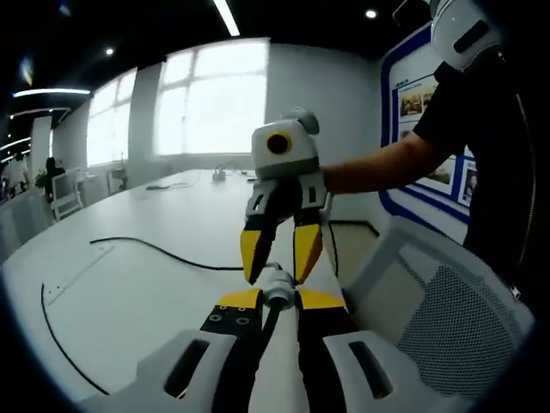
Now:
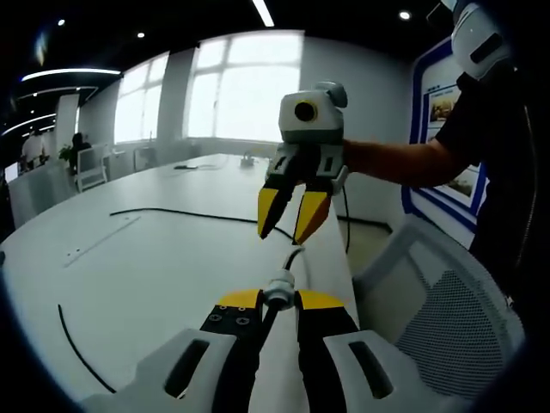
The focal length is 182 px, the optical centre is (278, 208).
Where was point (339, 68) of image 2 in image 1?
[306, 73]
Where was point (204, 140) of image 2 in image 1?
[175, 157]
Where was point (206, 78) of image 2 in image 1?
[174, 93]
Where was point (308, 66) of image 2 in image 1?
[275, 74]
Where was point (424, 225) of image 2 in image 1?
[411, 225]
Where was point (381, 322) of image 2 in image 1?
[380, 327]
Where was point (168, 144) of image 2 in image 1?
[139, 163]
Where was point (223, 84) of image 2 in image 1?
[191, 98]
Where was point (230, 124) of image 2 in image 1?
[200, 138]
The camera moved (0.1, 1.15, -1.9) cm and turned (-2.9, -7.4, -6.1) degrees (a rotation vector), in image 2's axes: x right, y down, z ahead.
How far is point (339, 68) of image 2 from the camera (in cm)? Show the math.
In image 1: (306, 73)
Lens distortion: too large to triangulate
Estimated depth: about 177.4 cm
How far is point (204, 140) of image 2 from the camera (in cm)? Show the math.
In image 1: (175, 157)
Lens distortion: too large to triangulate
Estimated depth: about 250.9 cm
